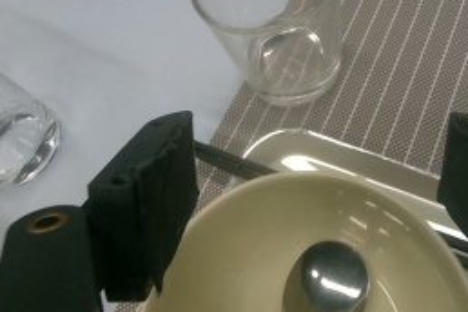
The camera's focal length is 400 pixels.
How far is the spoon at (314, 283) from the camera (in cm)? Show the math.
Real size ~ 3.7 cm
Opposite edges: (285, 283), (367, 283)
Size in the image = 367 - 285 = 82 px
Depth = focal length * real size / size in the image = 400 * 3.7 / 82 = 18.0 cm
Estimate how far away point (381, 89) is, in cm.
24.3
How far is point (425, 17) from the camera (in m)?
0.26
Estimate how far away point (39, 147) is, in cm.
25.8
